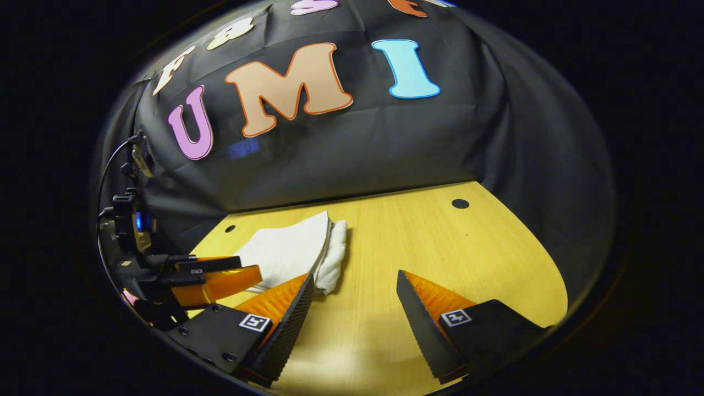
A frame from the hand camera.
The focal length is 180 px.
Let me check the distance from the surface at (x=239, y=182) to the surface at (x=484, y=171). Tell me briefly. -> Estimated: 94.5 centimetres.
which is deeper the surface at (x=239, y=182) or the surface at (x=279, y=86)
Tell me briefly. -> The surface at (x=239, y=182) is the more distant one.
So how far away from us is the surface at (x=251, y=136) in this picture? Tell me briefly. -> The surface at (x=251, y=136) sits about 47.3 centimetres away.
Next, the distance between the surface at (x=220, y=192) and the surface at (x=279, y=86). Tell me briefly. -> That's roughly 53.8 centimetres.
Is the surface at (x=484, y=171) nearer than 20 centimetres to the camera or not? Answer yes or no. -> No.
